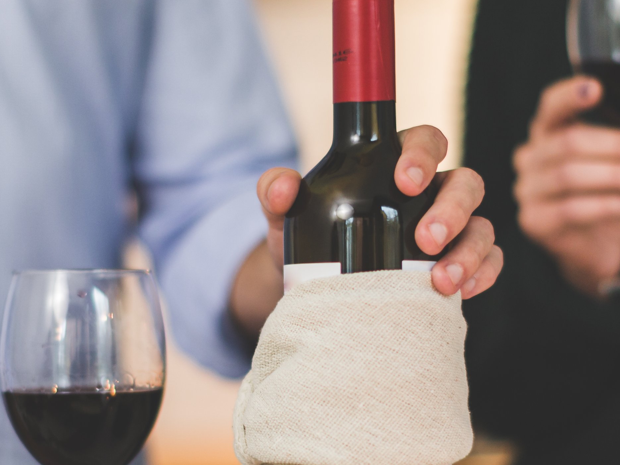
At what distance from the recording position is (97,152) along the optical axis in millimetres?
1169

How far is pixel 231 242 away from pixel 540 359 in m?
0.39

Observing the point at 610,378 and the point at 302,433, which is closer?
the point at 302,433

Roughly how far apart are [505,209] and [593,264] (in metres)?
0.18

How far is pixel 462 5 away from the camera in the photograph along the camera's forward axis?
327 centimetres

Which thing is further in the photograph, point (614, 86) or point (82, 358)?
point (614, 86)

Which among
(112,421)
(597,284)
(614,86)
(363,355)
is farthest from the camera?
(597,284)

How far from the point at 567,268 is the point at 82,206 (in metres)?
0.50

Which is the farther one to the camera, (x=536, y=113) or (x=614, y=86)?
(x=536, y=113)

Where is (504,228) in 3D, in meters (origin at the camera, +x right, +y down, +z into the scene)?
(0.22, 0.00, 1.36)

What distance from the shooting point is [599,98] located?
1068 mm

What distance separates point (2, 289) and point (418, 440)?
23.5 inches

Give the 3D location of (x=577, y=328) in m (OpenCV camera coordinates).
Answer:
(0.28, 0.10, 1.26)

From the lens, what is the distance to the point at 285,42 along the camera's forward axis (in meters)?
3.33

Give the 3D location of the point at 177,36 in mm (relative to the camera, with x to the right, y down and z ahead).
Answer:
(-134, -197, 1247)

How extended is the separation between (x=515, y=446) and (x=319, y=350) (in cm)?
90

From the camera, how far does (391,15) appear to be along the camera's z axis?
2.11 feet

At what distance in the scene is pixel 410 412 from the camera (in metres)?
0.59

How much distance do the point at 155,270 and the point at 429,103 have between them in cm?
215

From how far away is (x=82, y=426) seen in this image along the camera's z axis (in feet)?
2.24

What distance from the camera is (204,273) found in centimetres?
117

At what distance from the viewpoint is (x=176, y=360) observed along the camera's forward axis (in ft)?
10.4

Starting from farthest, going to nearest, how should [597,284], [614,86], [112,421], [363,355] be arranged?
[597,284]
[614,86]
[112,421]
[363,355]
